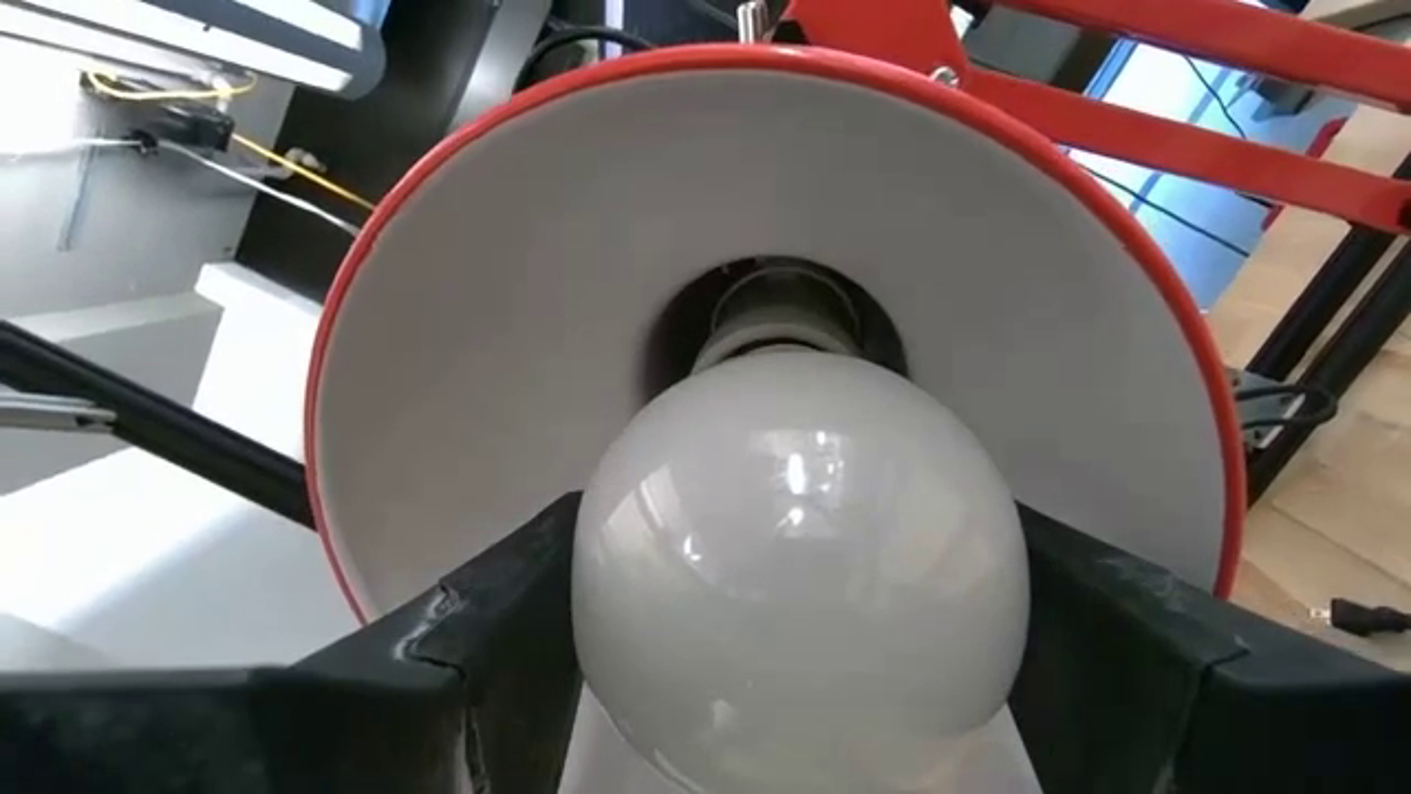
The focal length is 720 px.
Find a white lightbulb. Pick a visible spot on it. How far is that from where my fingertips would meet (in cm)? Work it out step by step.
Where the fingertips would meet: at (787, 522), depth ≈ 10.9 cm
White lightbulb: at (805, 561), depth ≈ 7.4 cm
Forward = object depth - fingertip depth = 7.4 - 10.9 = -3.5 cm
Right of the fingertips ≈ -0.1 cm
Down from the fingertips ≈ -0.2 cm
Distance = √(forward² + right² + down²) = √((-3.5)² + (-0.1)² + (-0.2)²) = 3.5 cm
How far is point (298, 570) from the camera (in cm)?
292.8
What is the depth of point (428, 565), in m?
0.134
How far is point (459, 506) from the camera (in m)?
0.133
